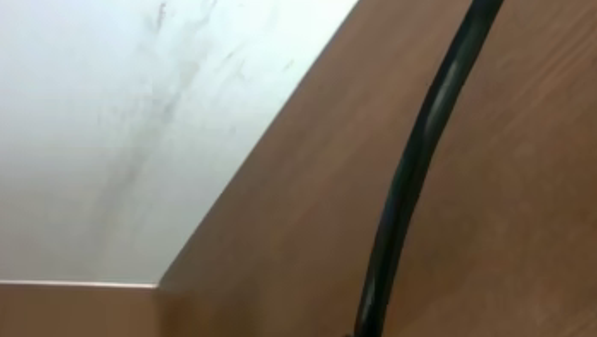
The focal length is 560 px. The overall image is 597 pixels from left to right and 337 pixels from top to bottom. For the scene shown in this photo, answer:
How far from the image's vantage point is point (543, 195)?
33.6cm

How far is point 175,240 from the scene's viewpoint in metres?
0.886

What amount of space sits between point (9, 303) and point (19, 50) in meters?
0.463

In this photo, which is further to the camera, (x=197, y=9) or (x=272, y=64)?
(x=272, y=64)

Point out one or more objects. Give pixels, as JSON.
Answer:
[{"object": "black cable", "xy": [418, 158]}]

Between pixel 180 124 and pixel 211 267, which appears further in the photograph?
pixel 211 267

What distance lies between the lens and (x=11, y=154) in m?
0.686

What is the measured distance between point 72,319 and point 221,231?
0.976ft

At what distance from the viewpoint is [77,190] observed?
75.6 cm

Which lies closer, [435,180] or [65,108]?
[435,180]

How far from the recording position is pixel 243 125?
2.311ft

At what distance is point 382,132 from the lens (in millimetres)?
504

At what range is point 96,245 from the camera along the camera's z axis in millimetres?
864

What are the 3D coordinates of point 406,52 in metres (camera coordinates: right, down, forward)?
(0.098, -0.105, 0.494)

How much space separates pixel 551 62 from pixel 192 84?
0.404 m

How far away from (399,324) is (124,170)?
442 mm

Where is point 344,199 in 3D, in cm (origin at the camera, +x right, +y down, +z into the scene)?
(4.6, 3.0, 53.8)

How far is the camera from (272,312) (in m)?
0.621
